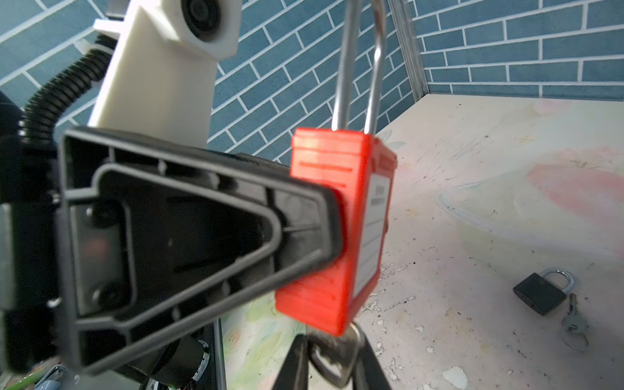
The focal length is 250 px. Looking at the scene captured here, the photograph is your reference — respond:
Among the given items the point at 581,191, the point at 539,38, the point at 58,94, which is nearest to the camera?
the point at 58,94

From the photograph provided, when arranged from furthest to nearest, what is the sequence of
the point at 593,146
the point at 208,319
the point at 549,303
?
the point at 593,146 → the point at 549,303 → the point at 208,319

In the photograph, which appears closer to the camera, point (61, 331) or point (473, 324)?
point (61, 331)

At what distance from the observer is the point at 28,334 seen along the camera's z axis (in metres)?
0.075

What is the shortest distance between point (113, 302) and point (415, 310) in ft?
1.020

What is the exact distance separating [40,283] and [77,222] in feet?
0.066

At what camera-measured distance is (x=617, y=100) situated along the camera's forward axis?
0.393 m

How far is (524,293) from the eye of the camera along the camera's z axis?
0.246 metres

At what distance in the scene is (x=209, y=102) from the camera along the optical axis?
0.447 feet

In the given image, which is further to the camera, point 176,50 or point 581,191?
point 581,191

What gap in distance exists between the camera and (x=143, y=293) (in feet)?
0.254

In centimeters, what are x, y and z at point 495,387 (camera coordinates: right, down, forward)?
(16.7, 16.4, 21.6)

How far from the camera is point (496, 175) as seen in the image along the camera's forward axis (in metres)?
0.383

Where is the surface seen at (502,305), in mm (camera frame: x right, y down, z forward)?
(206, 111, 258)

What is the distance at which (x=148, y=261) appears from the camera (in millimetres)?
79

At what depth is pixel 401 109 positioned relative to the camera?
0.767 meters

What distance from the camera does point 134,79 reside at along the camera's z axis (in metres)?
0.105

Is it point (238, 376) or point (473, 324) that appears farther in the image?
point (238, 376)

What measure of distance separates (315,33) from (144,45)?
59.3 cm

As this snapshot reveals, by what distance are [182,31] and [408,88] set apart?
77.2 centimetres

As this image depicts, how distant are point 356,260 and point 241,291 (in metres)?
0.029

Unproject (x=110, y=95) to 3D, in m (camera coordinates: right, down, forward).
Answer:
(-0.076, -0.035, 0.102)

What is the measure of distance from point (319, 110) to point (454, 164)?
0.361 meters
